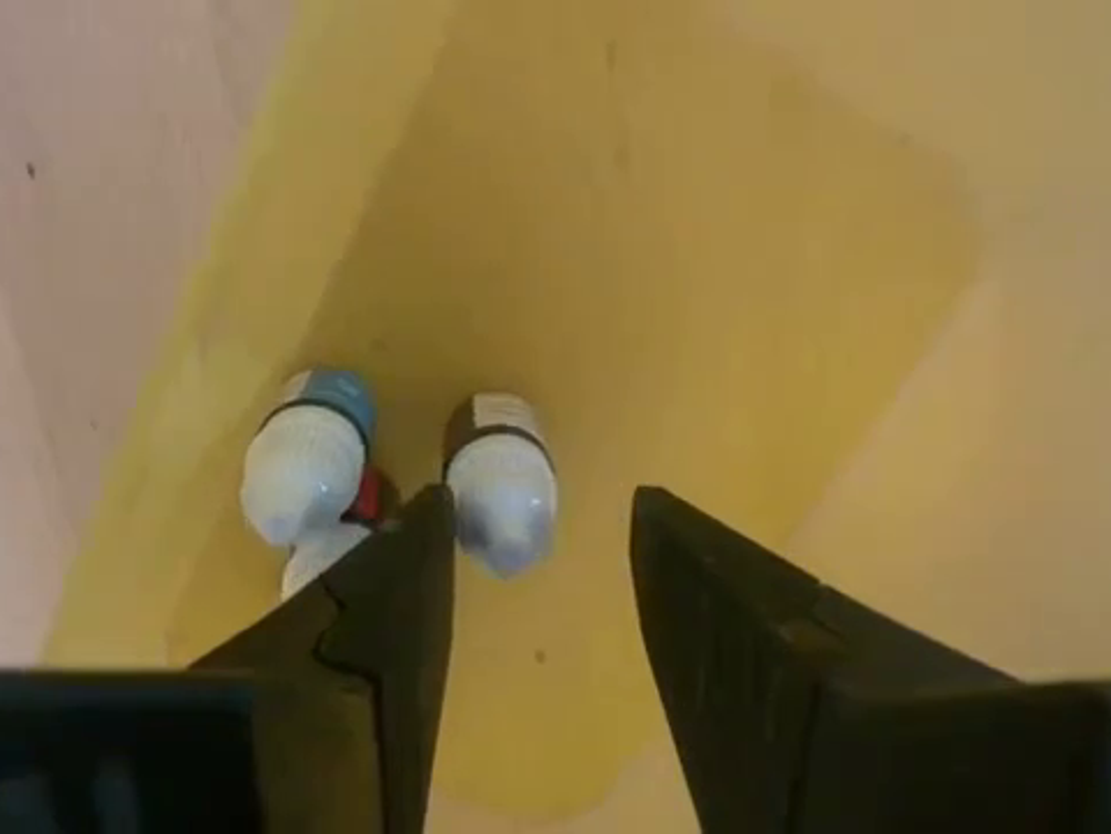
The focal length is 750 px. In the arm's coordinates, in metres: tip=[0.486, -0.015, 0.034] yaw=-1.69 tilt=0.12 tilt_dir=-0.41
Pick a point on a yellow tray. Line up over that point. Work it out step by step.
Yellow tray: at (702, 255)
Where the gripper would land: (543, 542)
Offset right in the picture ≈ 0.031 m
Offset up in the picture ≈ 0.040 m
Picture right, in the arm's axes = (cos(yaw), sin(yaw)) = (cos(-1.69), sin(-1.69)) = (-0.119, -0.993)
Picture up, in the arm's axes = (-sin(yaw), cos(yaw)) = (0.993, -0.119)
Move = offset right × picture right + offset up × picture up = 0.031 × (-0.119, -0.993) + 0.040 × (0.993, -0.119) = (0.036, -0.036) m
Goal = tip + move = (0.486, -0.015) + (0.036, -0.036) = (0.522, -0.051) m
Length of the move = √(0.036² + (-0.036)²) = 0.051 m
Lined up before the move (within 0.02 m)? 0.051 ≥ 0.02, so no
